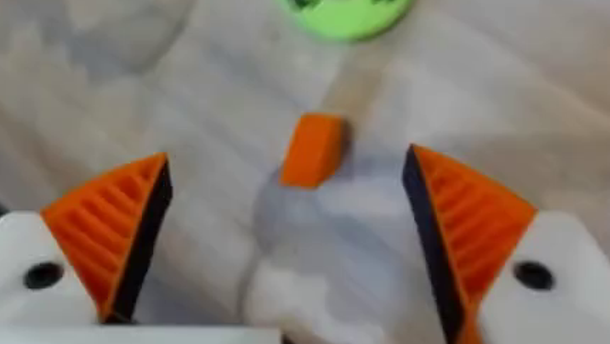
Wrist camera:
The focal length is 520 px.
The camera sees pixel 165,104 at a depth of 371 mm.
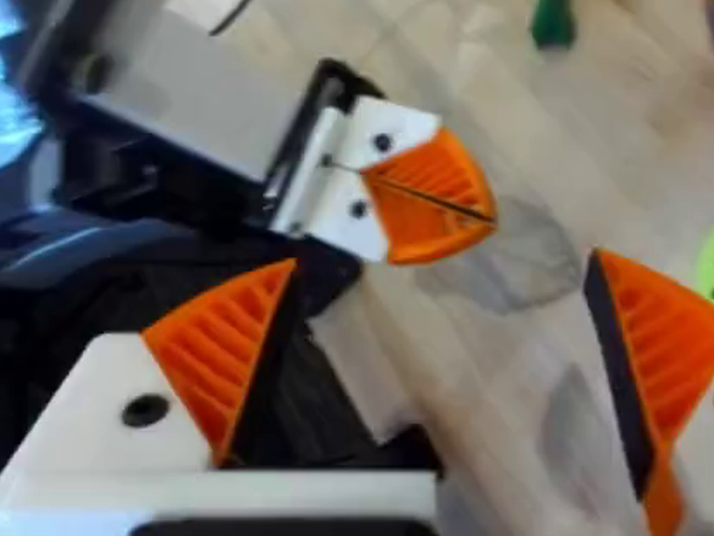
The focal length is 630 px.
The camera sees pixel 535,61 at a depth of 491 mm.
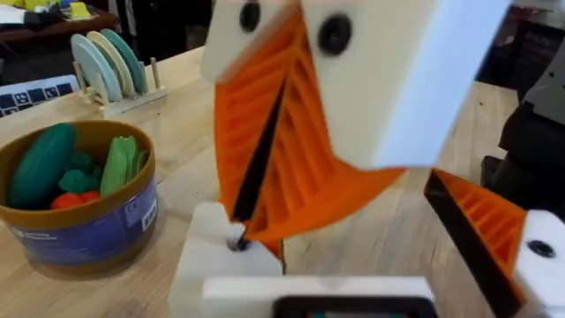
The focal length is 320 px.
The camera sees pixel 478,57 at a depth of 83 mm.
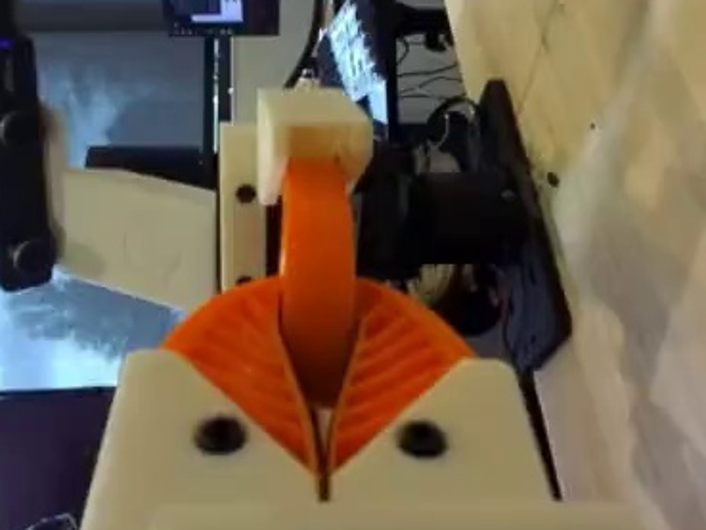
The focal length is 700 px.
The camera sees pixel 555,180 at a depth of 430 mm.
